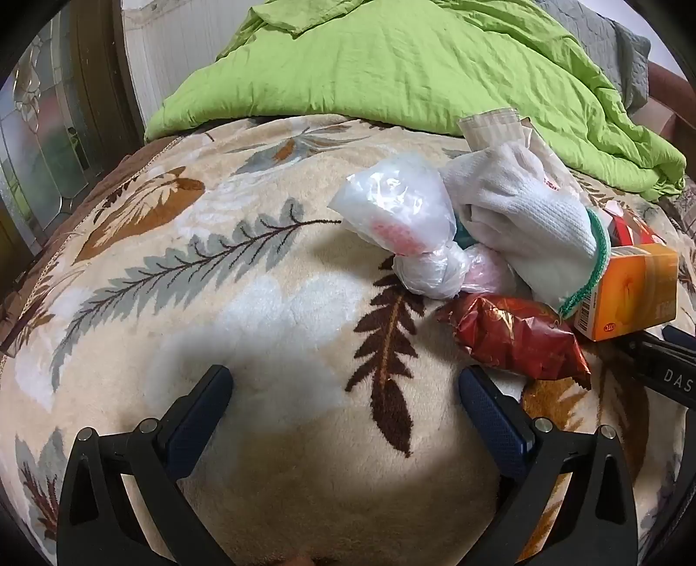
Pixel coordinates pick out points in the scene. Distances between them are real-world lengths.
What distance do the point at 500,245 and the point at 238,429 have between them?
138mm

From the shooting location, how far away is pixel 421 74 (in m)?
0.302

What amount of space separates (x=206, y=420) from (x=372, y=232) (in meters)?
0.098

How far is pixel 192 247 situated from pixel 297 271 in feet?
0.295

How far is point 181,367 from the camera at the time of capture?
0.105 m

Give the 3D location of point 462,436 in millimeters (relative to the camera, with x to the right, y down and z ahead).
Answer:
(45, 56, 85)

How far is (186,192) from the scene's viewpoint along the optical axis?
21.5cm

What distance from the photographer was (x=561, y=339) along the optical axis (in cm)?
7.8

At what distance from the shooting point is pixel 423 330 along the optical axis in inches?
4.71

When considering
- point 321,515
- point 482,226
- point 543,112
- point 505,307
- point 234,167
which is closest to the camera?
point 321,515

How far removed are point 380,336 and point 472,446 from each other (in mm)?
62

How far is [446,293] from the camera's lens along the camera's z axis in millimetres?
120

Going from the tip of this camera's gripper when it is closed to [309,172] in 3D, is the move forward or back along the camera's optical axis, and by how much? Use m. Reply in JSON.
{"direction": "forward", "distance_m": 0.071}

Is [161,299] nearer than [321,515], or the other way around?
[321,515]

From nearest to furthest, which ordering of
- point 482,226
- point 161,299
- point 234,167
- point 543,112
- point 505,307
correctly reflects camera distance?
point 505,307, point 482,226, point 161,299, point 234,167, point 543,112

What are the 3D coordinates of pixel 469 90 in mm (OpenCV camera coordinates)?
(198, -323, 310)

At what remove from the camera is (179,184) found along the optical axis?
0.727 feet

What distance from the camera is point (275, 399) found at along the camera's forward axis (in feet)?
0.317

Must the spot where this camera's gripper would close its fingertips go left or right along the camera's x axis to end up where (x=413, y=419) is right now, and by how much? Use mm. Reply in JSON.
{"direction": "right", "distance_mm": 26}

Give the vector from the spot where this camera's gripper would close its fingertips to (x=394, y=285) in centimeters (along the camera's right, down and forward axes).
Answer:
(2.5, -3.7, 0.7)

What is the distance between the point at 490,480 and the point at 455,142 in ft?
1.266

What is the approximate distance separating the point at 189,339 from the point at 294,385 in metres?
0.061

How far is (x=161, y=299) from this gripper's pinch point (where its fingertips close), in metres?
0.117

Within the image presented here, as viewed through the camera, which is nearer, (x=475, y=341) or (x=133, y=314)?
(x=475, y=341)

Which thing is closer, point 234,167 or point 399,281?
point 399,281

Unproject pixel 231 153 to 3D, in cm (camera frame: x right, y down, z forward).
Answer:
(-13.7, -16.3, 26.7)

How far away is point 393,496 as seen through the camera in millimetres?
71
